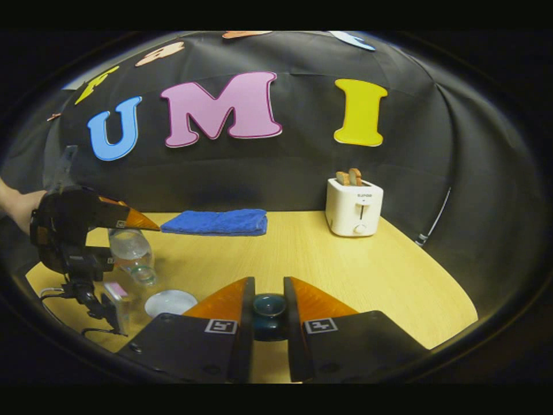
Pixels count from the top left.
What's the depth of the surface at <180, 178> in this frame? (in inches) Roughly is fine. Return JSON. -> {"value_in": 21}
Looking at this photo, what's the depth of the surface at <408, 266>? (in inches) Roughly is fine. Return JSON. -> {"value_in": 11}
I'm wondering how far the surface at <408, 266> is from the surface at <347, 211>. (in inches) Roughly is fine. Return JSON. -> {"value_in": 9}
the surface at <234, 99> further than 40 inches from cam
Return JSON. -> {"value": false}
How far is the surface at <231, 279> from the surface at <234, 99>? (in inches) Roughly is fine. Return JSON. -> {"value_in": 20}
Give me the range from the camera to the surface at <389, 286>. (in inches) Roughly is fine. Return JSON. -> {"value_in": 9}
